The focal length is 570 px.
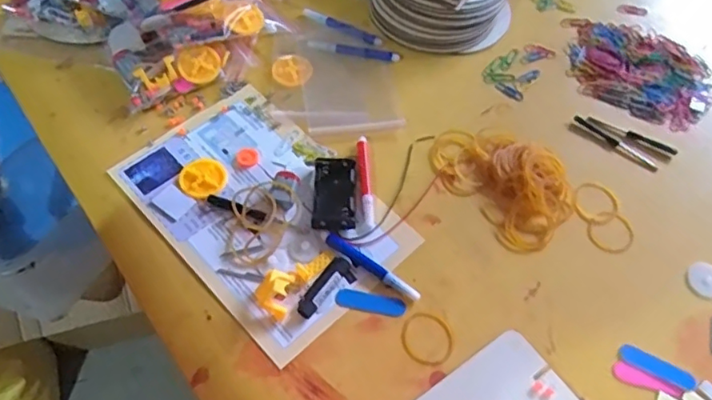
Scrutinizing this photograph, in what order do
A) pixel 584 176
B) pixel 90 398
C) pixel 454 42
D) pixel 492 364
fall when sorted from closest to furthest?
pixel 492 364, pixel 584 176, pixel 454 42, pixel 90 398

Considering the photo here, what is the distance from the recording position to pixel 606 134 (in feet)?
1.595

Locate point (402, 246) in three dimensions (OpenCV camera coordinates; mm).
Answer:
(34, 34, 422)

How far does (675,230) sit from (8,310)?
32.63 inches

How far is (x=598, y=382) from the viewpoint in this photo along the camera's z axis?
375mm

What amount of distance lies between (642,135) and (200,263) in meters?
0.377

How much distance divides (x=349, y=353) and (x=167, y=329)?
4.83 inches

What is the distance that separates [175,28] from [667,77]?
1.428 feet

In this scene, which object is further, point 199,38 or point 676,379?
point 199,38

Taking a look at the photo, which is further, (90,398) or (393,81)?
(90,398)

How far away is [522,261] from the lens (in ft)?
1.377

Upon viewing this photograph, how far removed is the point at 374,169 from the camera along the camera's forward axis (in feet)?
1.483

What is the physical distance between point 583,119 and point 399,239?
0.661 ft

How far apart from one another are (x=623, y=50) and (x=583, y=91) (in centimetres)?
6.6

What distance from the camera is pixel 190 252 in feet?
1.329

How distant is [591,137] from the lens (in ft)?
1.588

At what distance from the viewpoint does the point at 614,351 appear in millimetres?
385

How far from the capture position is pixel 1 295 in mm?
801

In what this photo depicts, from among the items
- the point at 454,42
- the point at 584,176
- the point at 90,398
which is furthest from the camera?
the point at 90,398

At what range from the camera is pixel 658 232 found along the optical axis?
1.431ft

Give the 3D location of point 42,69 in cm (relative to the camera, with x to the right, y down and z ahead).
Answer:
(-27.1, -11.3, 49.6)

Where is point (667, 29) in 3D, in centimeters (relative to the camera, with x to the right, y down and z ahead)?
(30.7, -16.8, 56.4)

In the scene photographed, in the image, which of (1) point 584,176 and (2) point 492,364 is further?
(1) point 584,176
